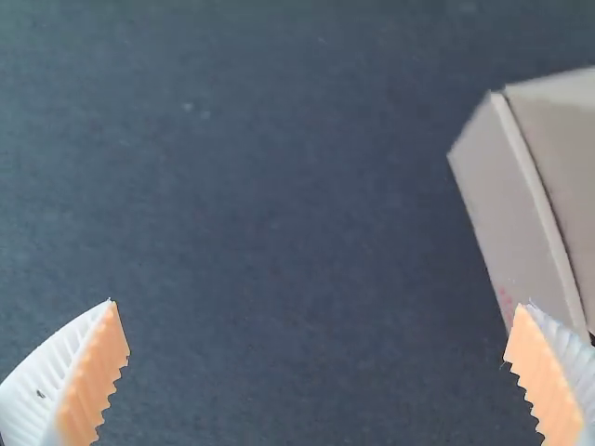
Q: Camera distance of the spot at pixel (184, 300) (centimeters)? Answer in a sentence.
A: It's roughly 26.7 cm from the lens.
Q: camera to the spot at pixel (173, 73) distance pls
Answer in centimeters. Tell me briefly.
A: 28.5 cm, roughly.
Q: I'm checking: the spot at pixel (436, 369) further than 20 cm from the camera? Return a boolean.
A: true
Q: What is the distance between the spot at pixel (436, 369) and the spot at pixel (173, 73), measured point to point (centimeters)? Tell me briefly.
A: About 22.7 cm apart.
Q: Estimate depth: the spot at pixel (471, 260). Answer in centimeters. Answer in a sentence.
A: I'd estimate 27.0 cm.
